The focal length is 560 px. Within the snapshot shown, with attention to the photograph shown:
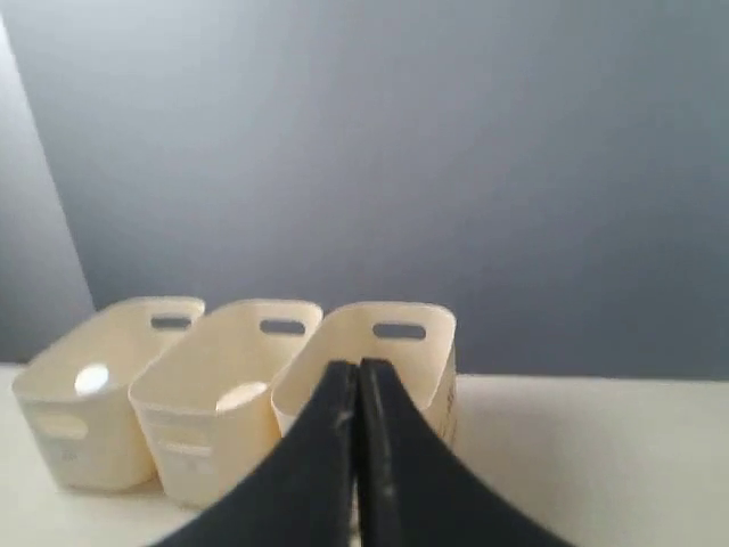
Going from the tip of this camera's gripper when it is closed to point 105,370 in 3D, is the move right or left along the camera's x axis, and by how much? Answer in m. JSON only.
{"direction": "left", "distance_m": 0.302}

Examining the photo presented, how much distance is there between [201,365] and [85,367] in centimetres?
18.4

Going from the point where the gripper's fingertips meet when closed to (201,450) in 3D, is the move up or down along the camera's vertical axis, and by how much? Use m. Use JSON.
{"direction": "down", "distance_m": 0.188}

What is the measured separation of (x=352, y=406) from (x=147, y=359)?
0.888 meters

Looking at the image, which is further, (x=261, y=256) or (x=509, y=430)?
(x=261, y=256)

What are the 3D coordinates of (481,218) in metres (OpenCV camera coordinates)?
(0.212, -0.057, 1.009)

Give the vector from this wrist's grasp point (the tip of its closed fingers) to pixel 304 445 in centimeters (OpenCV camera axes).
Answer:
(-0.8, -0.3, -3.8)

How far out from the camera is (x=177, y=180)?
44.69 inches

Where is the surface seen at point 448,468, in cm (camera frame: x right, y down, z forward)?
(1.2, 3.0, 7.7)

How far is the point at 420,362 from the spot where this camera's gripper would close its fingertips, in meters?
0.650

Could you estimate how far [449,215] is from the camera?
1022 mm

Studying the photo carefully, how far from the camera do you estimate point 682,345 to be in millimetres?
1005

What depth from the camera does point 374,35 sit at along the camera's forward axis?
0.929 meters

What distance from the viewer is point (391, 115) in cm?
97.6

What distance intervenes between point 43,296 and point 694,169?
4.631 ft

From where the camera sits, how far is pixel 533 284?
3.385 feet

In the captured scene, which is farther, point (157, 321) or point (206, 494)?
point (157, 321)

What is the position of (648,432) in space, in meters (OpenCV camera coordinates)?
(0.340, 0.218, 0.675)

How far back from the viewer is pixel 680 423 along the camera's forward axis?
2.235 feet

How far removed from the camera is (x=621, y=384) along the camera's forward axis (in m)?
0.766

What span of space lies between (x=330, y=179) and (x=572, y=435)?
1.966ft

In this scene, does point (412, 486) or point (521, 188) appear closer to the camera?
point (412, 486)

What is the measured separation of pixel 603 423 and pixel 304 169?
65.3 cm

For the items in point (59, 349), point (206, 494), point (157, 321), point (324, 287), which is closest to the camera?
point (206, 494)

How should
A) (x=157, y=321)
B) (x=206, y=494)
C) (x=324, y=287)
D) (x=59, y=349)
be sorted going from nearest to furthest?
(x=206, y=494) < (x=59, y=349) < (x=157, y=321) < (x=324, y=287)

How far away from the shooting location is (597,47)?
85.8cm

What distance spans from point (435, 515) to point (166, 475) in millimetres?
684
